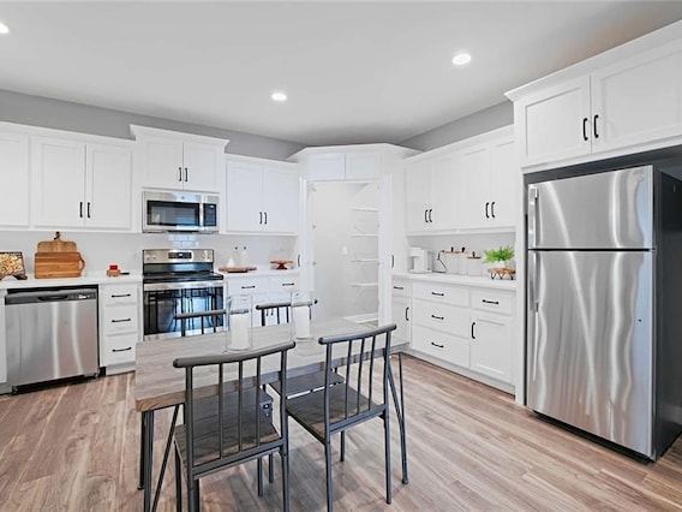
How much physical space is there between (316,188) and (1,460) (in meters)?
4.20

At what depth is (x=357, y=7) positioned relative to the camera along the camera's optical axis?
2347mm

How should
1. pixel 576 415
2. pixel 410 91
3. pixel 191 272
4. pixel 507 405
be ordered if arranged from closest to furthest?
pixel 576 415
pixel 507 405
pixel 410 91
pixel 191 272

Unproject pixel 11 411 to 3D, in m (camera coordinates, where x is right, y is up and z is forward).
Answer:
(-2.56, -1.21, 3.05)

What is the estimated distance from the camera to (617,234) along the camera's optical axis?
2.25 meters

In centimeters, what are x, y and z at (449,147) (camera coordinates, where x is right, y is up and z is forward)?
(118, 117, 404)

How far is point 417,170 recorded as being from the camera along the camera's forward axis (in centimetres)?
451

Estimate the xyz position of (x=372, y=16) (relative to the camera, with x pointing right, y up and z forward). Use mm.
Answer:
(209, 1547, 2439)

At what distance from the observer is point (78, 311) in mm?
3600

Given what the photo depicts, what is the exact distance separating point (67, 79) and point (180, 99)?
3.00 feet

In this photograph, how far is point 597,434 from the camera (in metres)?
2.36

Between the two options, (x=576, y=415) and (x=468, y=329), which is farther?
(x=468, y=329)

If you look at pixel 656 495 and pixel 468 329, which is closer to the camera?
pixel 656 495

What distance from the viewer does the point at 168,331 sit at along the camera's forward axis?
402cm

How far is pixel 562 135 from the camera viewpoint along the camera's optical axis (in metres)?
2.65

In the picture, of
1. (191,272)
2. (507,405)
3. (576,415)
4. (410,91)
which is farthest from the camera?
(191,272)

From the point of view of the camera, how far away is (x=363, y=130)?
15.8 ft

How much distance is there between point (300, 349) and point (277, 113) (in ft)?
10.2

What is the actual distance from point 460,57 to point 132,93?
304 centimetres

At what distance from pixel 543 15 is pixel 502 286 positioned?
78.0 inches

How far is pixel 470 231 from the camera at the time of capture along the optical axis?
3.90 metres

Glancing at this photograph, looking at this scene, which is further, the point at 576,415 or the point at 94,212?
the point at 94,212

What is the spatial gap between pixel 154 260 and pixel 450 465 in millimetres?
3667
